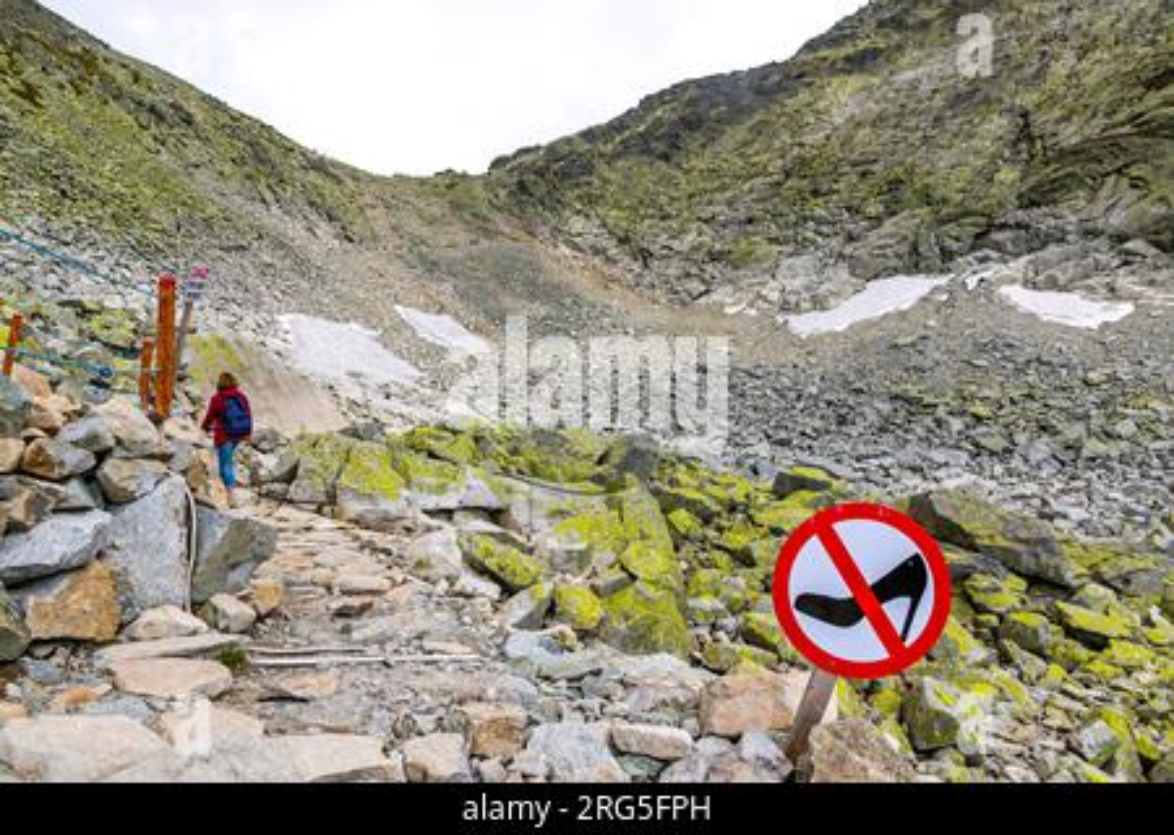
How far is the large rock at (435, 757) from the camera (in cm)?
395.1
